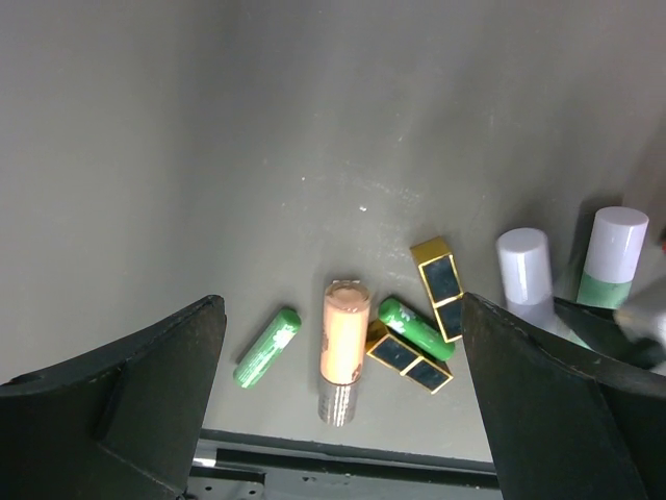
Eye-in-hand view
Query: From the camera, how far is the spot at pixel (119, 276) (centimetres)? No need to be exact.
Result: 27 centimetres
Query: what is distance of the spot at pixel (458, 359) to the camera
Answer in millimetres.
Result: 338 millimetres
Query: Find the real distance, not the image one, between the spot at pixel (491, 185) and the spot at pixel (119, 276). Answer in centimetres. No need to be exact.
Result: 25 centimetres
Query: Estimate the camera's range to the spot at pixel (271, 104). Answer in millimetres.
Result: 226 millimetres
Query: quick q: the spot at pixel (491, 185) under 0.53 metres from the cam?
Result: Yes
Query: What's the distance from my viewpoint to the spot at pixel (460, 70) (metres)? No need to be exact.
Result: 0.23 metres
